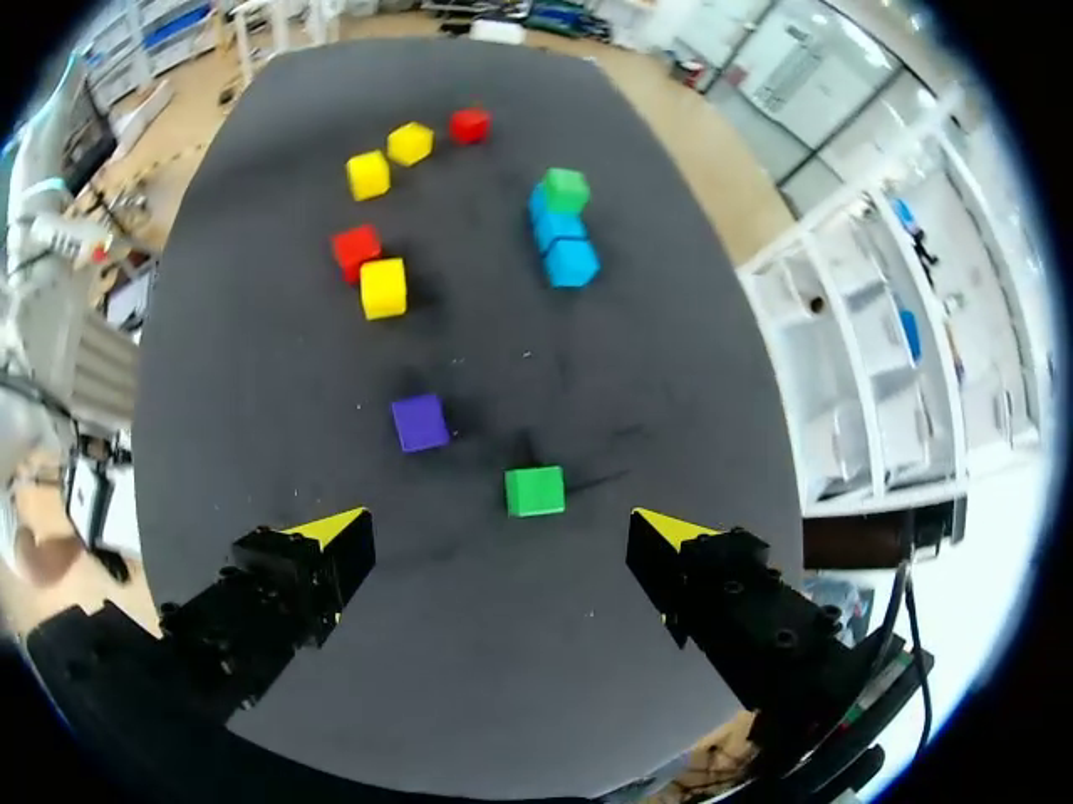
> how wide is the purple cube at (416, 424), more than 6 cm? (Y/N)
N
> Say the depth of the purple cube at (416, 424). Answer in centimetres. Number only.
20.8
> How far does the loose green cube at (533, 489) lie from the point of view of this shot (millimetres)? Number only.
217
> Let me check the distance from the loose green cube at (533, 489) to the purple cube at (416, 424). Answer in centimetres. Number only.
8.3
